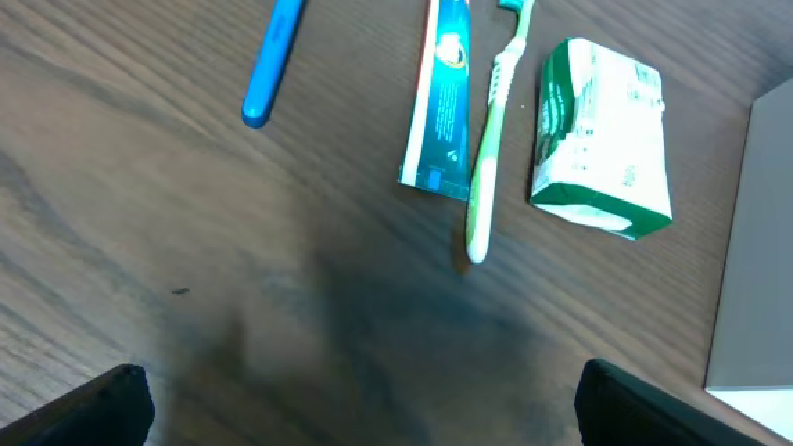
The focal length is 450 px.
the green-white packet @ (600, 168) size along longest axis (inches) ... 3.4
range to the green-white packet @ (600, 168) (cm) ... 18.6
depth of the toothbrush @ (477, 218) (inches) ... 7.6
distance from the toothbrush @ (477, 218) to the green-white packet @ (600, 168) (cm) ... 5.4
